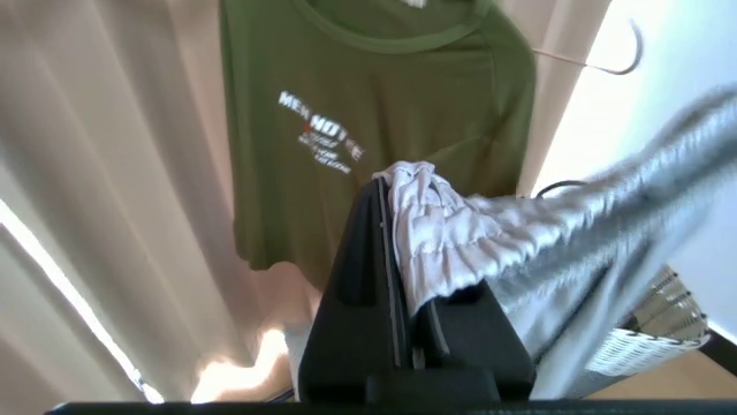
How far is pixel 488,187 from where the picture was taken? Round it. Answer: About 37 cm
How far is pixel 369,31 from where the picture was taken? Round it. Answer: About 36 cm
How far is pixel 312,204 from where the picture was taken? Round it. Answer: About 56 cm
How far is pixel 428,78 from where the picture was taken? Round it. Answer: About 35 cm
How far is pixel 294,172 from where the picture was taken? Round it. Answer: About 54 cm
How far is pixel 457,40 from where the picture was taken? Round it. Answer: About 32 cm
